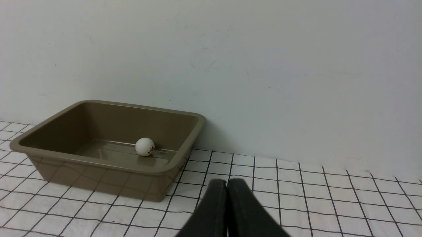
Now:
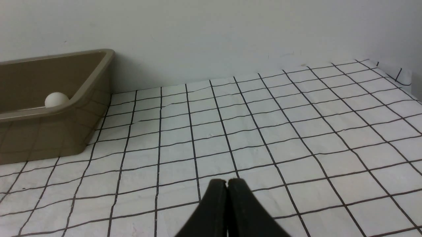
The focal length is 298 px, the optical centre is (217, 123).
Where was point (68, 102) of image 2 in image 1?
[166, 166]
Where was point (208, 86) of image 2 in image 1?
[274, 166]
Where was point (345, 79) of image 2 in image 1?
[404, 201]
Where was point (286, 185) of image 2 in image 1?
out of view
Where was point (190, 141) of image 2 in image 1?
hidden
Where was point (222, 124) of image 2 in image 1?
[279, 213]
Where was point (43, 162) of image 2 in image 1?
[130, 200]
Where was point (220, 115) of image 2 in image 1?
[279, 202]
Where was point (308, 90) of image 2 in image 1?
[366, 201]
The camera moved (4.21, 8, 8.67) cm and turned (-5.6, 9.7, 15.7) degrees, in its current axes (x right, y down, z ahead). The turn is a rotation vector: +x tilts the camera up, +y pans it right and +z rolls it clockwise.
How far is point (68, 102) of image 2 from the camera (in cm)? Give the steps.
Match in image 1: (166, 166)
Lens distortion: small
With the camera's turn undone = (166, 166) rotated by (5.6, -9.7, -15.7) degrees = (124, 158)
Parallax in x = 124 - 68 = 56 px
Pixels from centre = 124 - 217 = -93 px
Depth = (focal length × move right - pixels from centre × move ahead) / parallax = (298 × 4.21 - (-93) × 8.67) / 56 = (1254.58 - (-806.31)) / 56 = 2060.89 / 56 = 36.8 cm
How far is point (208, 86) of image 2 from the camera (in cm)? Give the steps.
Match in image 1: (274, 166)
Lens distortion: small
With the camera's turn undone = (274, 166) rotated by (5.6, -9.7, -15.7) degrees = (229, 127)
Parallax in y = 127 - 86 = 41 px
Pixels from centre = 127 - 123 = 4 px
Depth = (focal length × move down - pixels from centre × move ahead) / parallax = (298 × 8 - 4 × 8.67) / 41 = (2384 - 34.68) / 41 = 2349.32 / 41 = 57.3 cm
